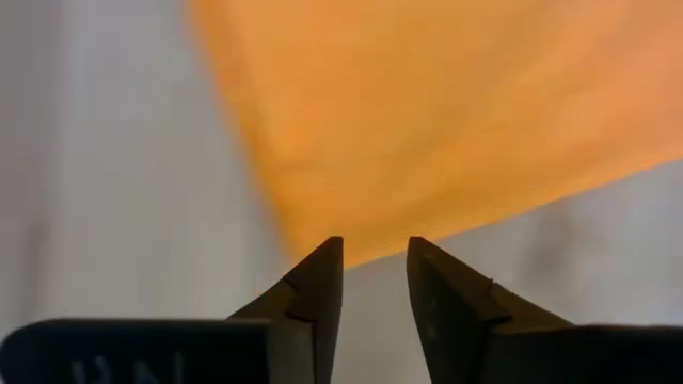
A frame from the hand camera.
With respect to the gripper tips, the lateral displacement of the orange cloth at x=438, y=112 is 3.4 centimeters right.
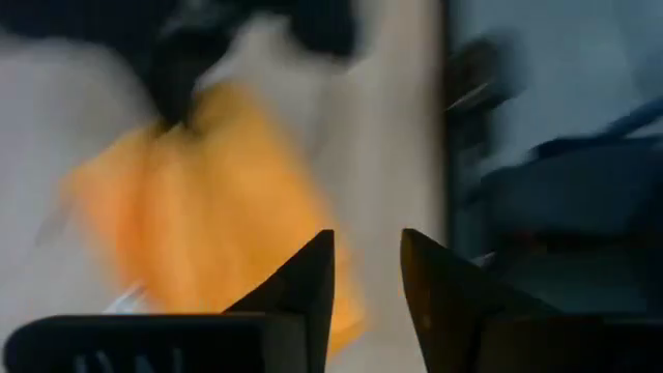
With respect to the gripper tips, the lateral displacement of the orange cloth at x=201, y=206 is 9.0 centimeters left.
